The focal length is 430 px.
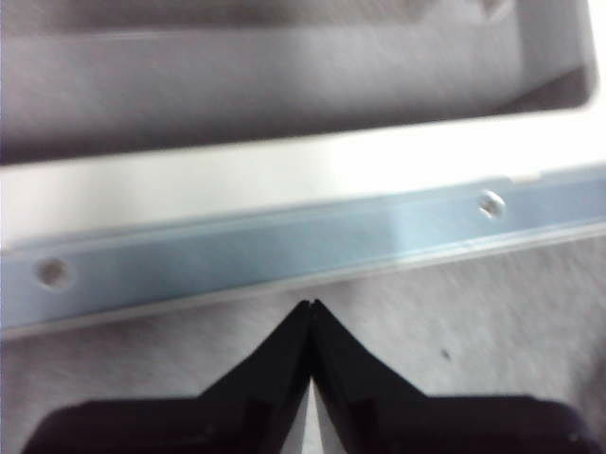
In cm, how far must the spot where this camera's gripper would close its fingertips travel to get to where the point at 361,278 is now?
5.6

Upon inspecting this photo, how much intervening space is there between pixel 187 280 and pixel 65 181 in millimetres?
39

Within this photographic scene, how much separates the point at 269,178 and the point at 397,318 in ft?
0.296

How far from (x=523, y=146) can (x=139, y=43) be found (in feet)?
0.457

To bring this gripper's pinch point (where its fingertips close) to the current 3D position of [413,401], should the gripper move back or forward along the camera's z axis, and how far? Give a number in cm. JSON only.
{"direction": "back", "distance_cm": 6.6}

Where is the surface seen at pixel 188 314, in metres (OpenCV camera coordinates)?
(-0.045, 0.032, 0.159)

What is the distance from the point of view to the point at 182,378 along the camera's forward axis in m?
0.158

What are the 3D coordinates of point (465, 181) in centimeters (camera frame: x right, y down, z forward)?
(4.9, -1.5, 13.6)

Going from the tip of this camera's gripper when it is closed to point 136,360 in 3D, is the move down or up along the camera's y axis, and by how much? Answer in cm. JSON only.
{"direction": "down", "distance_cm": 1.8}

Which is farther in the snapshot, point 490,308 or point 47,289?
point 490,308

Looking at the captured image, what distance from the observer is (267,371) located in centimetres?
8.8

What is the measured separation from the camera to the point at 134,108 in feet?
0.516

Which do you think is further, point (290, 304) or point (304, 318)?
point (290, 304)

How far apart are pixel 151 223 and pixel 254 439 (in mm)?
69

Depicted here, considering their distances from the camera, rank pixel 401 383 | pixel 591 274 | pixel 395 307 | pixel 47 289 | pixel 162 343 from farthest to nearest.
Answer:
pixel 591 274 > pixel 395 307 > pixel 162 343 > pixel 47 289 > pixel 401 383

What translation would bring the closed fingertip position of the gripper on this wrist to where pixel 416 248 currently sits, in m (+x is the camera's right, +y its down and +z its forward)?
(0.031, -0.023, 0.008)

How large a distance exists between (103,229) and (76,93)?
0.231 feet

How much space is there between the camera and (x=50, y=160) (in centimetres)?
15.0

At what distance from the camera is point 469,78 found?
18.9 cm

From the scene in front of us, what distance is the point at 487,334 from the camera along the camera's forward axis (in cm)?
18.8

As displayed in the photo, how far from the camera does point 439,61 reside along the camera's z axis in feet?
0.611

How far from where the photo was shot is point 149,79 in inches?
6.25

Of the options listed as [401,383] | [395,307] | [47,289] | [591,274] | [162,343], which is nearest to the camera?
[401,383]

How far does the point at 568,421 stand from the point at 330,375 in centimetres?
4.5

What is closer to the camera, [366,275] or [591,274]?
[366,275]

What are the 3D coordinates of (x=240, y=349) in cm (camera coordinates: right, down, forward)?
(-2.6, 4.6, 16.3)

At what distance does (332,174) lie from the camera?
12.6 centimetres
